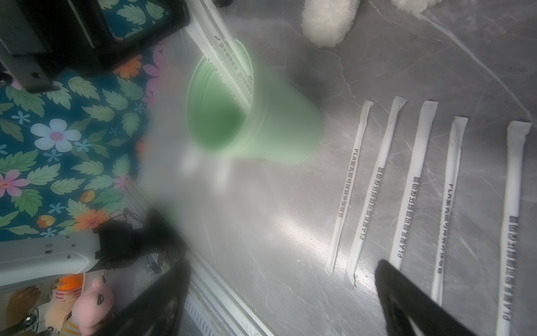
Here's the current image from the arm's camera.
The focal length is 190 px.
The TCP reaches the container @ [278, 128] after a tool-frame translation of 0.1 cm to the right, 3.0 cm up and 13.0 cm forward.
